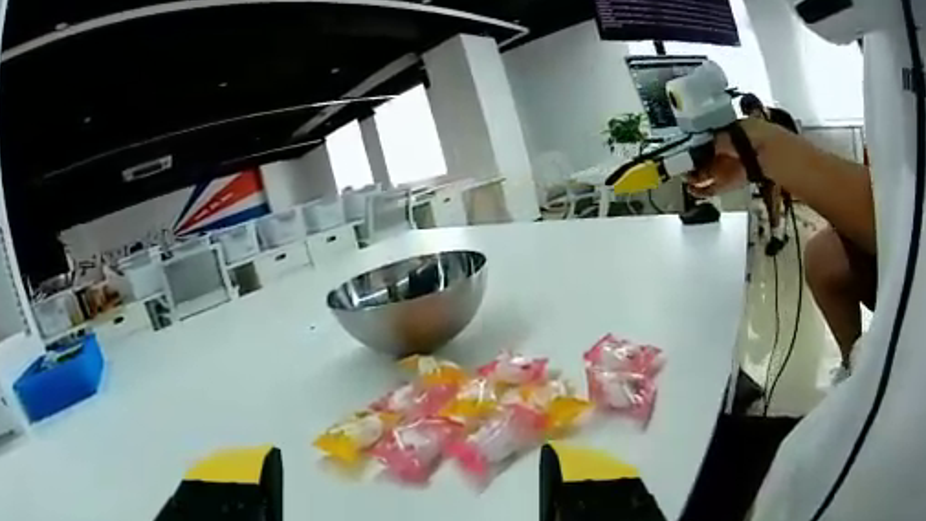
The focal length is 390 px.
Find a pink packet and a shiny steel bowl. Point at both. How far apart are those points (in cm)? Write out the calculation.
Pink packet: at (624, 367), depth ≈ 28.2 cm
Shiny steel bowl: at (404, 309), depth ≈ 37.6 cm
Offset across the image ≈ 19.1 cm
Depth offset = 37.6 - 28.2 = 9.4 cm
Distance = sqrt(offset across the image^2 + depth offset^2) = sqrt(19.1^2 + 9.4^2) = 21.3 cm
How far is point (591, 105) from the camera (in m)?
4.19
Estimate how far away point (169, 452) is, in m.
0.34
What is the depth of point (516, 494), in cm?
21.0
